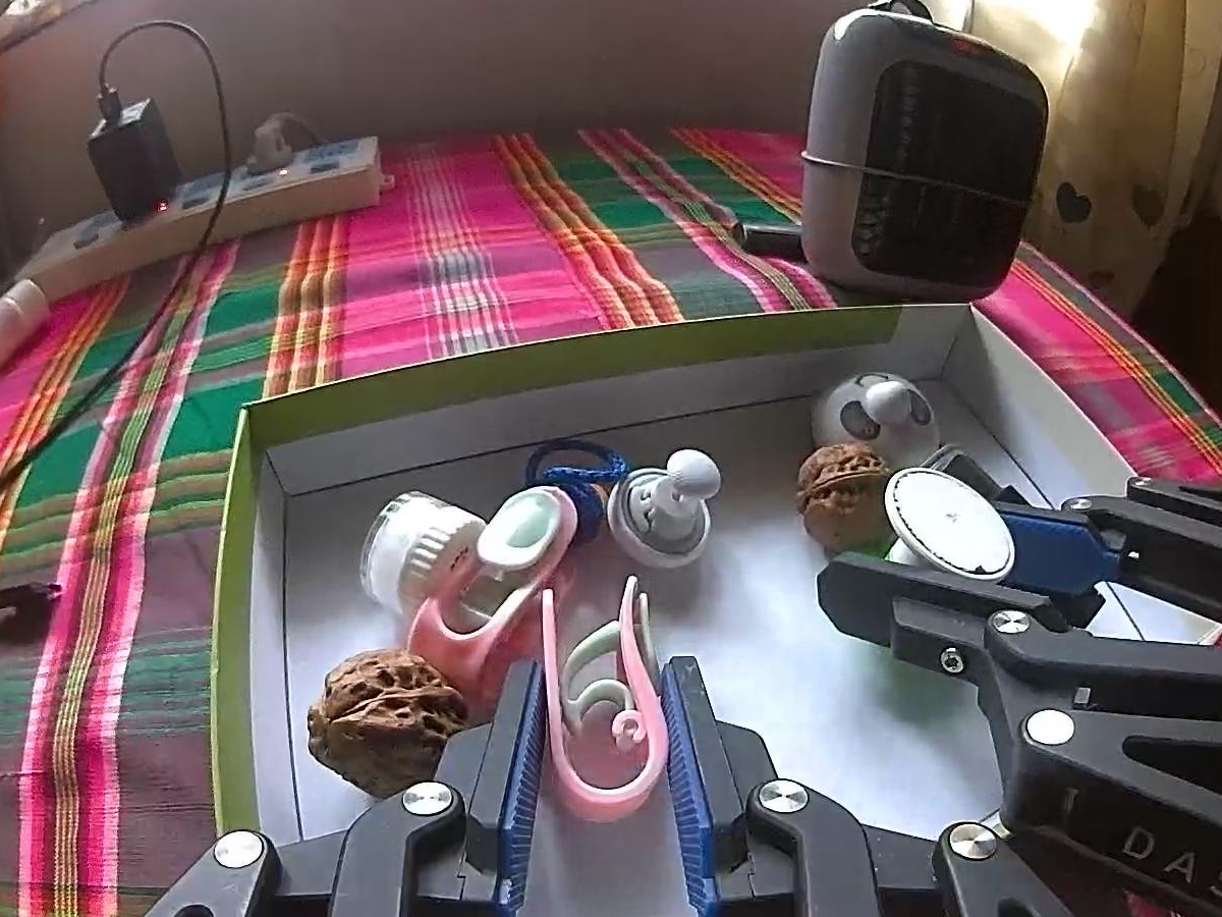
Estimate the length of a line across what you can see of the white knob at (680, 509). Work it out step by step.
Real size ≈ 2.6 cm
Edges: (615, 539), (716, 493)
Apparent size = √((716 - 615)² + (539 - 493)²) = 111 px
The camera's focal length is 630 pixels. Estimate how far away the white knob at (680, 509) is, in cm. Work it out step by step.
Distance from the camera = focal length · real size / apparent size = 630 · 2.6 / 111 = 14.8 cm
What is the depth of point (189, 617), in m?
0.139
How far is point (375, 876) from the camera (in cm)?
6.2
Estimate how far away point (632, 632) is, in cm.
12.3
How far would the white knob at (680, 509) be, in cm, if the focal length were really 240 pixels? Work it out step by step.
Distance from the camera = focal length · real size / apparent size = 240 · 2.6 / 111 = 5.6 cm
